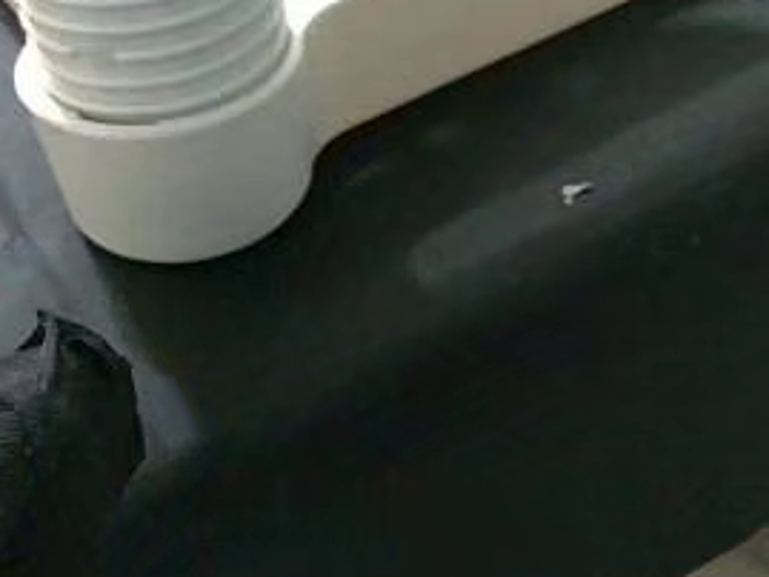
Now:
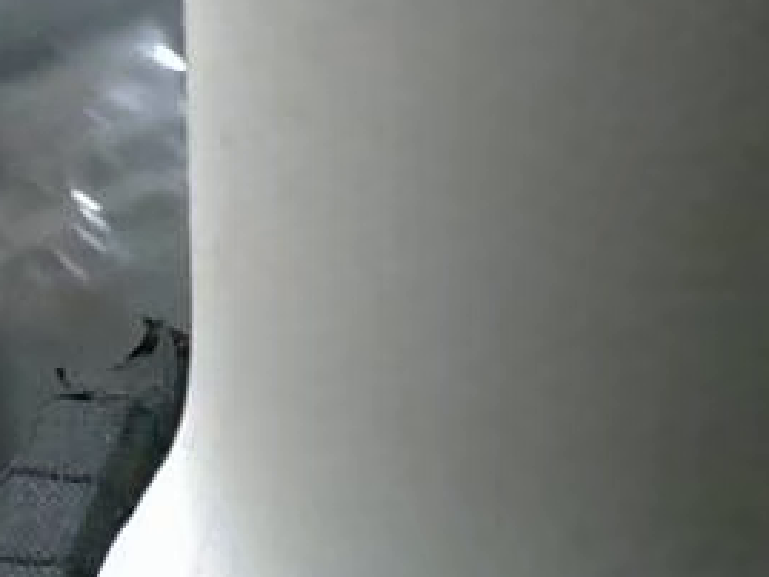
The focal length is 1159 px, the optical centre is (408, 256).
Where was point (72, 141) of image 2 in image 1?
out of view
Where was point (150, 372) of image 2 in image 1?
on the gripper
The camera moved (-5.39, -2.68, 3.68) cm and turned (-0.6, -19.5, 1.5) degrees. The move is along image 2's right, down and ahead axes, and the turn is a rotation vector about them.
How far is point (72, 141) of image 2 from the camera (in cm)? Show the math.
In image 1: out of view, so can't triangulate
Estimated depth ~ 31.8 cm
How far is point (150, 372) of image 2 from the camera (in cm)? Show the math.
In image 1: it moves with the camera, so can't triangulate
Estimated depth ~ 8.6 cm
